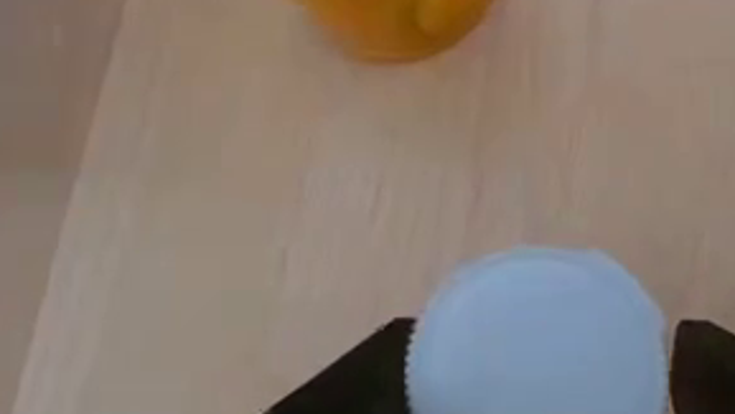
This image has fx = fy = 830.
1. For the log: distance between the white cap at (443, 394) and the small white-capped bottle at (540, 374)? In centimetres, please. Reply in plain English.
roughly 1.0 cm
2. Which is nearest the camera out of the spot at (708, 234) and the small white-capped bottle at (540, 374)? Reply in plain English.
Should be the small white-capped bottle at (540, 374).
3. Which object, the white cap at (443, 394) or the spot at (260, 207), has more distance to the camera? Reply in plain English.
My answer is the spot at (260, 207).
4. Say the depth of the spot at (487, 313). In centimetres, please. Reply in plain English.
Maybe 8.3 cm.
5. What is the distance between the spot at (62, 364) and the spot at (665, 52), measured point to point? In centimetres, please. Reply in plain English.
roughly 13.1 cm
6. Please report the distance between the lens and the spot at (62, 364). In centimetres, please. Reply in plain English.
Around 17.0 cm.
